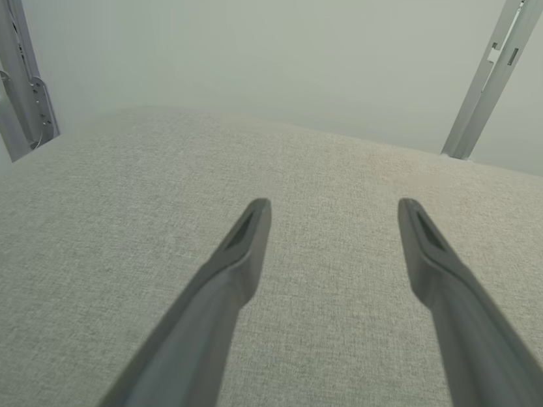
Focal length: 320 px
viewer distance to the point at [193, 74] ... 724 mm.
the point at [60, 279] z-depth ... 223 mm.
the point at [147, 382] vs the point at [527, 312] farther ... The point at [527, 312].
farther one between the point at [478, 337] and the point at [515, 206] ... The point at [515, 206].
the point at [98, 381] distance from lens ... 178 mm.
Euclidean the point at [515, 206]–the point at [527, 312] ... 158 mm.
